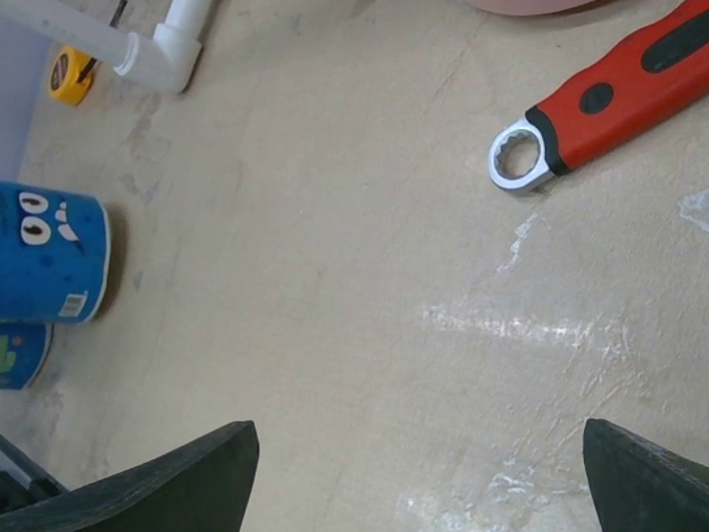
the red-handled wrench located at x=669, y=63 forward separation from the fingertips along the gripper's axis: 5 inches.
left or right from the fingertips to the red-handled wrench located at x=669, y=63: Right.
